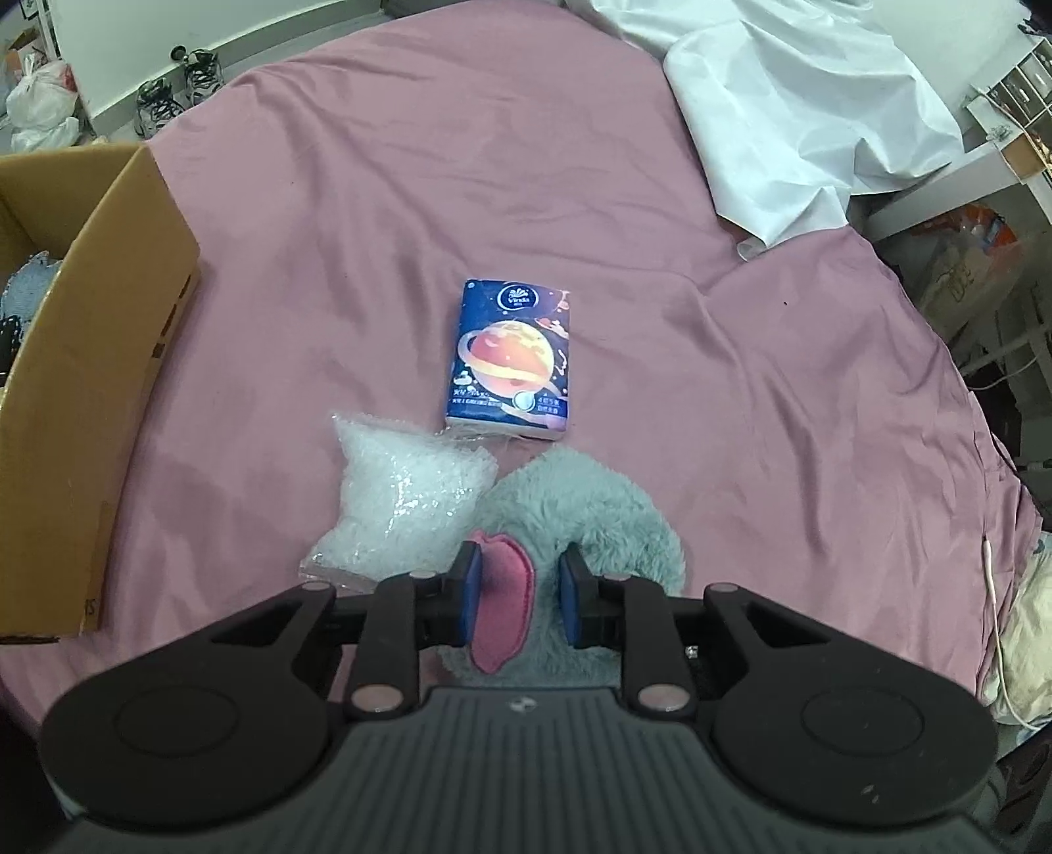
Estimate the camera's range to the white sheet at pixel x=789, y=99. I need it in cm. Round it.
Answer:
39
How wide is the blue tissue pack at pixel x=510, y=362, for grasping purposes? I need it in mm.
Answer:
50
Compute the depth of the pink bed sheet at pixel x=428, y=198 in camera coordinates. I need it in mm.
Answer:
251
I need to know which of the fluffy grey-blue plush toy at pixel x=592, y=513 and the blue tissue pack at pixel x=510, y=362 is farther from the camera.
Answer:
blue tissue pack
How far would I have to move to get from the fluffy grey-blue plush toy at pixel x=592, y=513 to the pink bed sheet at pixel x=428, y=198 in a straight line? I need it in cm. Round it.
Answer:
20
